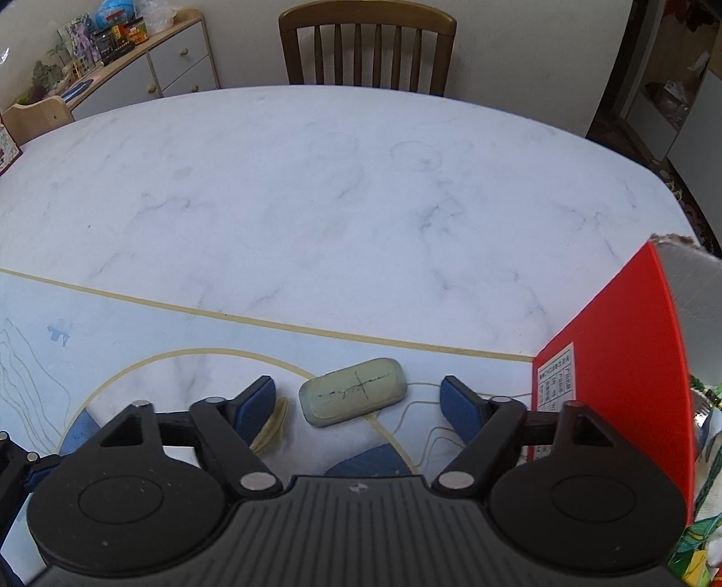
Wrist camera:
[request] Check if pixel x=404, y=225 is closer to camera than pixel x=142, y=387.
[reply] No.
[request] what is distance of pixel x=302, y=444 to the camera
[reply] Roughly 15 centimeters.
[request] how far past pixel x=425, y=465 is pixel x=265, y=132, depth-wise
[reply] Roughly 14 centimeters.
[request] What's the distance to pixel x=588, y=310 from the camera position?
[reply] Roughly 12 centimeters.
